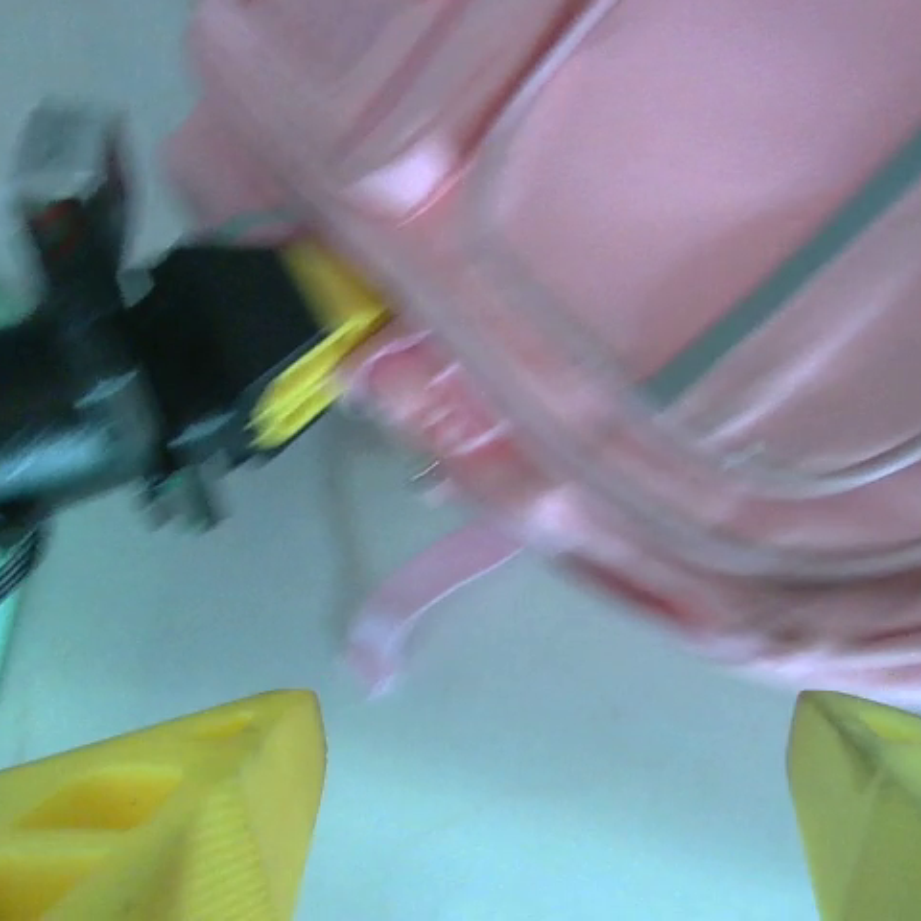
How far is the fingertip position from the pink strap at (480, 547)?
A) 39.9 cm
B) 21.0 cm
B)
